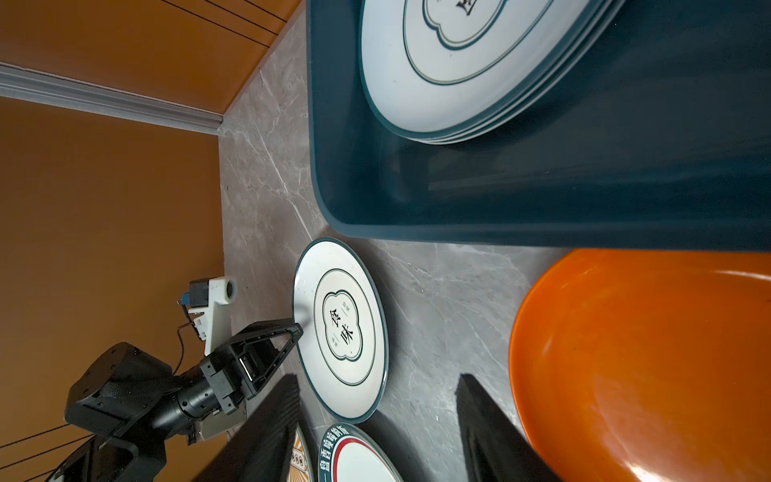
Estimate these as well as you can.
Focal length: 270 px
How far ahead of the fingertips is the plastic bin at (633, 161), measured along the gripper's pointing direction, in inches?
Still 2.4 inches.
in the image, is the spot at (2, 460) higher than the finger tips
No.
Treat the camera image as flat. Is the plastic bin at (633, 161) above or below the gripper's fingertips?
In the camera image, the plastic bin at (633, 161) is above the gripper's fingertips.
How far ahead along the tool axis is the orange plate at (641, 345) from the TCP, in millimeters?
27 millimeters from the fingertips.
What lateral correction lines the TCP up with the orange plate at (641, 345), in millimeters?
Probably 124 millimeters to the right.
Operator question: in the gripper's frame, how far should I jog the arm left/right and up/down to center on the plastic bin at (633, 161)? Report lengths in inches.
You'd move 4.7 inches to the right and 2.3 inches up.
